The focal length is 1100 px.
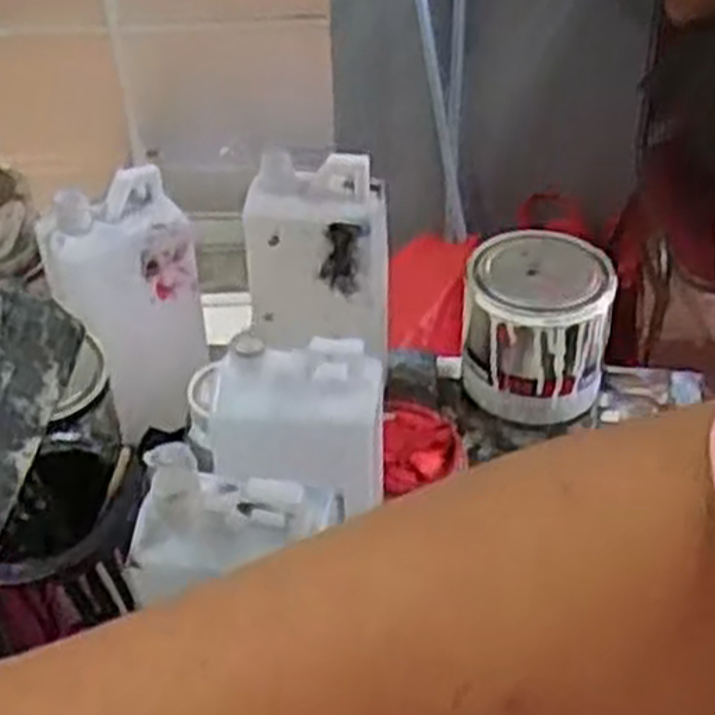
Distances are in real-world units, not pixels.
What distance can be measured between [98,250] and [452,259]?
1.119m

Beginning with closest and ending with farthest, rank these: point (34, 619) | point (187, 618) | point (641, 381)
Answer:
point (187, 618), point (34, 619), point (641, 381)

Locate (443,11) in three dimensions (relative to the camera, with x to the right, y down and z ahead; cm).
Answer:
(17.4, -69.6, 218.0)

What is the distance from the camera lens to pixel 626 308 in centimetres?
199.9

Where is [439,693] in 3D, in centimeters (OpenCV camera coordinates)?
(2.0, 8.3, 27.9)

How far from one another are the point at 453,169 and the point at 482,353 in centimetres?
195.1

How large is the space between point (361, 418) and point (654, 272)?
4.755 feet

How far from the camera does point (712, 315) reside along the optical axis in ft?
6.512

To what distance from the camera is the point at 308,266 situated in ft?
2.611

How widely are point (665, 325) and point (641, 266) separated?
0.146 metres

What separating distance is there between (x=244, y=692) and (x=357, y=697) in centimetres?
2.8

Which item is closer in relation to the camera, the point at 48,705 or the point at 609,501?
the point at 48,705

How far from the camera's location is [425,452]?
2.558ft

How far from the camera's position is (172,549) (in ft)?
1.792

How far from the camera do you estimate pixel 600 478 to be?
314 millimetres

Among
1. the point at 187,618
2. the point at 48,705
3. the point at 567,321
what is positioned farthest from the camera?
the point at 567,321

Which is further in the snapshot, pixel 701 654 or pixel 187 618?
pixel 701 654

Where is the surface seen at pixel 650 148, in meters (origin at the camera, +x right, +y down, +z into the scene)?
(0.534, -0.382, 1.986)

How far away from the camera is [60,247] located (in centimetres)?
74.6

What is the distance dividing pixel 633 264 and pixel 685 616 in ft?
6.184

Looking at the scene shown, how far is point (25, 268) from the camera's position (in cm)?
79.9

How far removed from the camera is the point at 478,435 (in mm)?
891

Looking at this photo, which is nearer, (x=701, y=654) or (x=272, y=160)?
(x=701, y=654)
